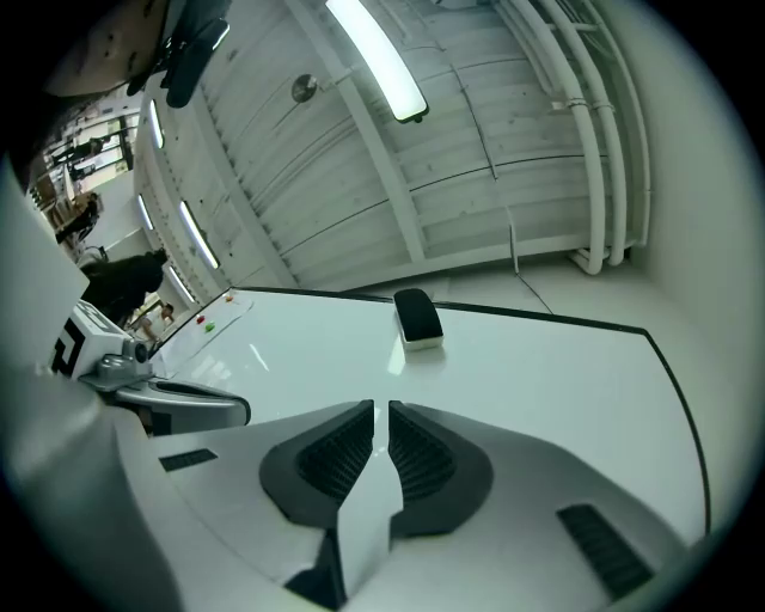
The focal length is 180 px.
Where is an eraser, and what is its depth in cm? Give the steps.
Position in the image: (418, 318)
Edge pixels: (397, 323), (438, 314)
Apparent size = √((438 - 397)² + (323 - 314)²) = 42 px
Actual size ≈ 5.7 cm
Distance from the camera = focal length × actual size / apparent size = 180 × 5.7 / 42 = 24.4 cm
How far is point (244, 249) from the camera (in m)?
2.176
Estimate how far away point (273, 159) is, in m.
1.286
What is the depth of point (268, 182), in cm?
145.6
